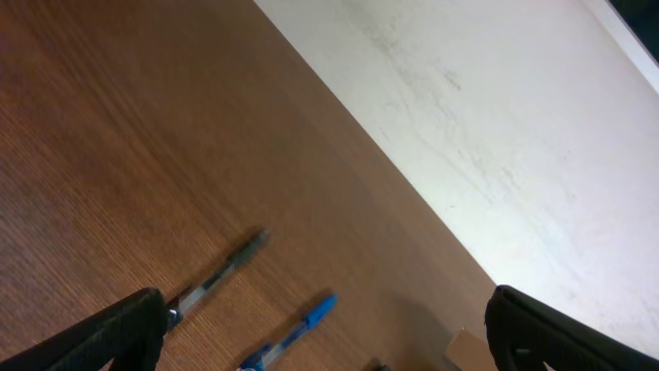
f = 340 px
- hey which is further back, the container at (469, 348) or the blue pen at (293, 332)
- the container
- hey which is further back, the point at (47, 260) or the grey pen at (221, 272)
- the grey pen at (221, 272)
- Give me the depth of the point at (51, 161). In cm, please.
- approximately 21.7 cm
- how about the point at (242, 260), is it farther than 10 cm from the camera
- yes
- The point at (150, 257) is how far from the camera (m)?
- approximately 0.227 m
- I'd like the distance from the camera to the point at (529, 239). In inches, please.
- approximately 23.9 in
